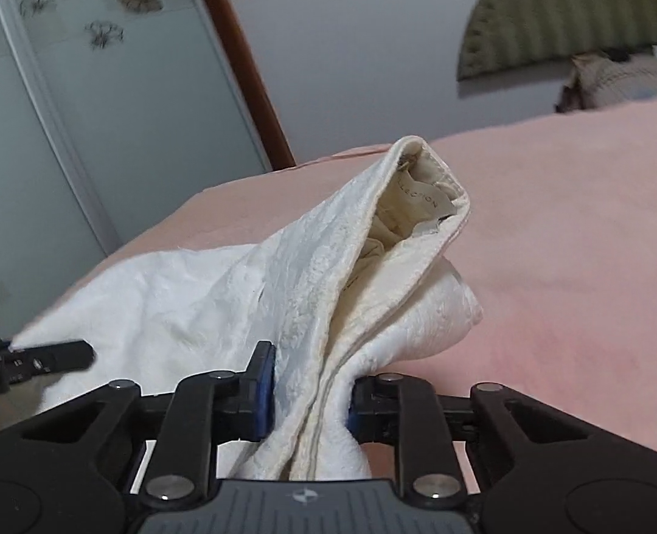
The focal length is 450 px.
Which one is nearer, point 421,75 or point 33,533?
point 33,533

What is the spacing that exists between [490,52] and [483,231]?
108.8 cm

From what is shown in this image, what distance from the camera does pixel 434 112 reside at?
1.467 m

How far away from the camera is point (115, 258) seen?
73.3 cm

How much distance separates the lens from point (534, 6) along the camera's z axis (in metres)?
1.089

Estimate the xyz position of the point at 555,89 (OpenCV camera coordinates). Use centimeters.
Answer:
(71.4, -54.3, 121.9)

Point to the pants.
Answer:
[310,290]

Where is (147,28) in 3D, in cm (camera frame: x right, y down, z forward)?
(-60.2, -79.7, 129.1)

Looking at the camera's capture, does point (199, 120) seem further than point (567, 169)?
Yes

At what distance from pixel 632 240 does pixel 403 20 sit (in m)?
1.290

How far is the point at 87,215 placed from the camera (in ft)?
3.589

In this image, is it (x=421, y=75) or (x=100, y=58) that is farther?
(x=421, y=75)

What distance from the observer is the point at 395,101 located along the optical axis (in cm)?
150.9

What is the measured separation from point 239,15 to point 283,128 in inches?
19.54

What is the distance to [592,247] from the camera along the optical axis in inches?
12.83

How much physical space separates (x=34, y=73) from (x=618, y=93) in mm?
1429

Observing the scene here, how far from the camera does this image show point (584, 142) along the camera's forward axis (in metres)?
0.495

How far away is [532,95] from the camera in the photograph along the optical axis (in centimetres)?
126.8
